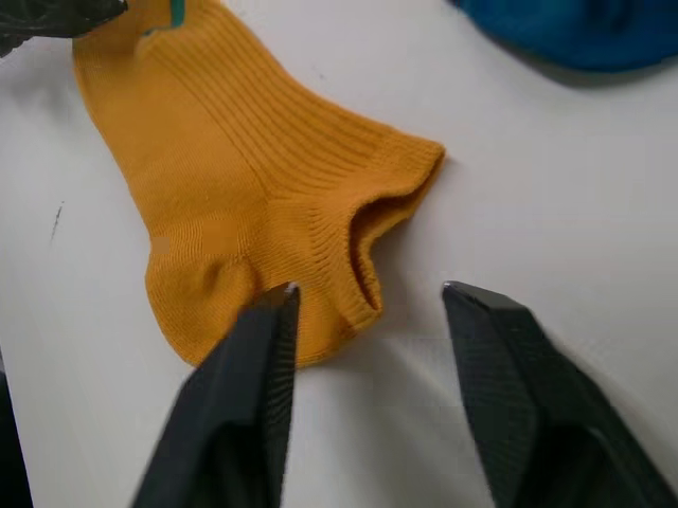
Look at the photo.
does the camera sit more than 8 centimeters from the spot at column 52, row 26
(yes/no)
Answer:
Yes
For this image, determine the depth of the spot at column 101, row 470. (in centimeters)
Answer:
12.7
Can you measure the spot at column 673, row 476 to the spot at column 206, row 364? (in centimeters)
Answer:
9.1
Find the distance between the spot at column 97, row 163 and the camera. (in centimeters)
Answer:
18.6
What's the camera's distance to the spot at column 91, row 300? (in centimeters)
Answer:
15.6
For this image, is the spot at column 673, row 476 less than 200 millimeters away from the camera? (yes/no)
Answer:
Yes
